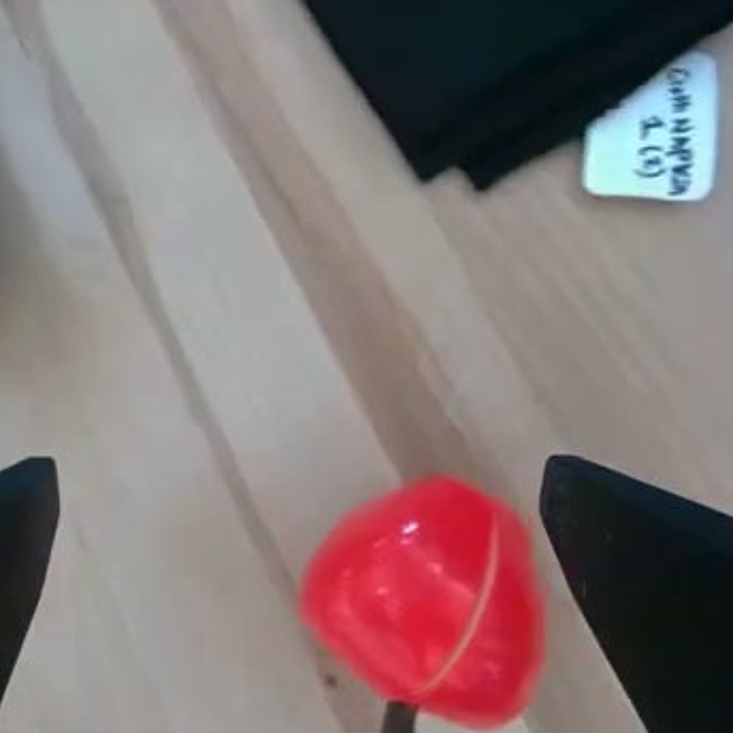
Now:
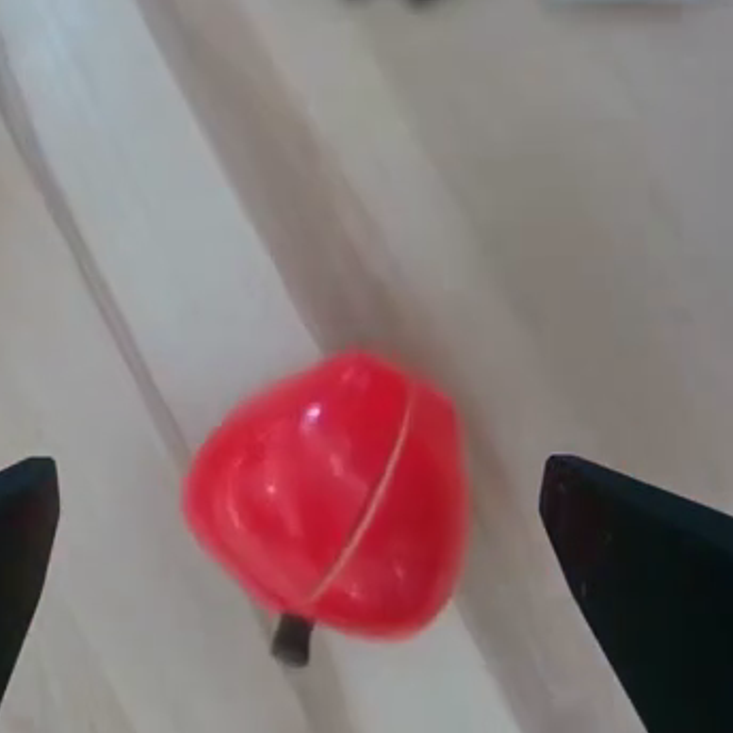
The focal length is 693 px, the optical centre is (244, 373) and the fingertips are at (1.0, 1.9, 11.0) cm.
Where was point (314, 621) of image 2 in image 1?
[417, 708]
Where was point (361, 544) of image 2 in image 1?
[468, 645]
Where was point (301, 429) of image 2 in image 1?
[403, 543]
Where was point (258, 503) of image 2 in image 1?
[371, 606]
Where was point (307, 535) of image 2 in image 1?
[417, 634]
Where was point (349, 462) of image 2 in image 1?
[448, 572]
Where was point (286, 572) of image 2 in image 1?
[400, 666]
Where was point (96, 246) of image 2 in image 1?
[201, 375]
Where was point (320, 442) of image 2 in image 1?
[421, 555]
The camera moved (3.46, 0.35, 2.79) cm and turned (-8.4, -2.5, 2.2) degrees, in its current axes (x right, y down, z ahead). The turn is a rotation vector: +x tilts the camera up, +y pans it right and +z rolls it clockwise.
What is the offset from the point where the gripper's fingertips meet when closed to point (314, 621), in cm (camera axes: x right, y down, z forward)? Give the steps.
Match in image 1: (417, 708)
Lens distortion: small
With the camera's turn undone = (417, 708) rotated by (8.4, 2.5, -2.2) degrees = (449, 586)
Parallax in x = 449 - 314 = 135 px
Pixels from centre = 449 - 244 = 205 px
Depth = (focal length * move right - pixels from centre * move ahead) / parallax = (693 * 3.46 - 205 * 2.79) / 135 = (2397.78 - 571.95) / 135 = 1825.83 / 135 = 13.5 cm
Right of the camera = (x - centre x) * depth / focal length = (314 - 244) * 13.5 / 693 = 1.4 cm
Down from the camera = (y - centre y) * depth / focal length = (621 - 373) * 13.5 / 693 = 4.8 cm
Offset = (right, down, depth) - fingertips = (1.4, 4.8, 13.5) - (1.0, 1.9, 11.0) = (0.4, 2.9, 2.5) cm
Is that point where the fingertips would close? no
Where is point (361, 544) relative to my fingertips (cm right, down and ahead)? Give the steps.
Match in image 1: (468, 645)
Lens distortion: small
With the camera's turn undone = (468, 645) rotated by (8.4, 2.5, -2.2) degrees = (499, 528)
Parallax in x = 499 - 361 = 138 px
Pixels from centre = 499 - 244 = 255 px
Depth = (focal length * move right - pixels from centre * move ahead) / parallax = (693 * 3.46 - 255 * 2.79) / 138 = (2397.78 - 711.45) / 138 = 1686.33 / 138 = 12.2 cm
Right of the camera = (x - centre x) * depth / focal length = (361 - 244) * 12.2 / 693 = 2.1 cm
Down from the camera = (y - centre y) * depth / focal length = (544 - 373) * 12.2 / 693 = 3.0 cm
Offset = (right, down, depth) - fingertips = (2.1, 3.0, 12.2) - (1.0, 1.9, 11.0) = (1.1, 1.1, 1.2) cm
Is that point where the fingertips would close? maybe
